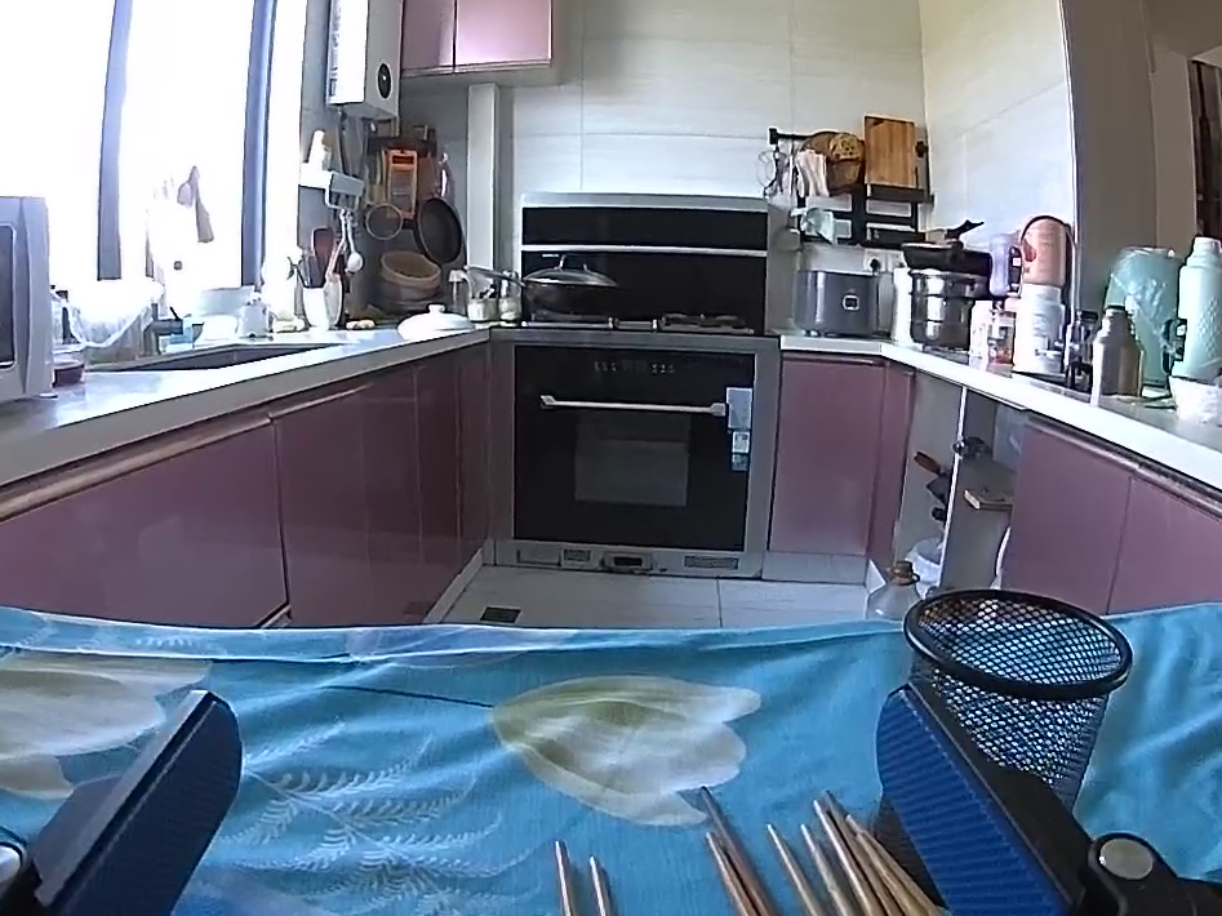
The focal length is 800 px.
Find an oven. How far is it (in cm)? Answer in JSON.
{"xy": [632, 444], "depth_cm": 251.7}
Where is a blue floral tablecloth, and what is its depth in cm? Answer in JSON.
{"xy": [368, 773], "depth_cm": 32.7}
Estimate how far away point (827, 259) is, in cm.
276.4
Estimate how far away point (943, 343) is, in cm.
203.4
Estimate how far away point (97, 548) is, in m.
0.75
